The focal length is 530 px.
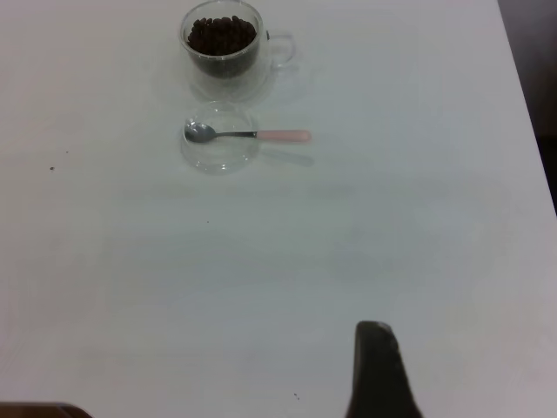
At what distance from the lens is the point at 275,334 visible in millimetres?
474

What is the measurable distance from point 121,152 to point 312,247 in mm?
235

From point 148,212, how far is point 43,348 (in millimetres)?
158

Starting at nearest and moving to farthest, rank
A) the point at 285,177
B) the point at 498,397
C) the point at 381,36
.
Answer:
the point at 498,397
the point at 285,177
the point at 381,36

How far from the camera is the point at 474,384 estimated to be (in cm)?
44.6

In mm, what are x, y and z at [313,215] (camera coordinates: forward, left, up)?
(530, -40, -2)

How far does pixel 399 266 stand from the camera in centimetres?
49.9

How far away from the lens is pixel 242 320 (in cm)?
48.2

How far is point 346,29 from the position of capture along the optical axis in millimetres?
651

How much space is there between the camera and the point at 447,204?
1.735ft

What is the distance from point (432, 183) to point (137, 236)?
302 millimetres

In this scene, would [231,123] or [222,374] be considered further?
[231,123]

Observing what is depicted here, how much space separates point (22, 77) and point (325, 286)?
1.453 feet

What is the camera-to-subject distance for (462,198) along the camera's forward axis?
531 millimetres

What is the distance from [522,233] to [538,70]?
2.178 feet

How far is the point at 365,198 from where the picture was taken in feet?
1.761

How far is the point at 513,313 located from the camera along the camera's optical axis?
47.3 cm

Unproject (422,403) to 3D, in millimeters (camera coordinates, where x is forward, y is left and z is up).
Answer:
(441, -123, -157)

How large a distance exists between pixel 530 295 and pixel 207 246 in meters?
0.301

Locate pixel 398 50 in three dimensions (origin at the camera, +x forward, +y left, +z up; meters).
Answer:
(0.630, -0.147, 0.192)

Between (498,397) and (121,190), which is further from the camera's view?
(121,190)

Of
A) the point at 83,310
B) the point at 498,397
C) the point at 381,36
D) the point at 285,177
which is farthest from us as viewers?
the point at 381,36
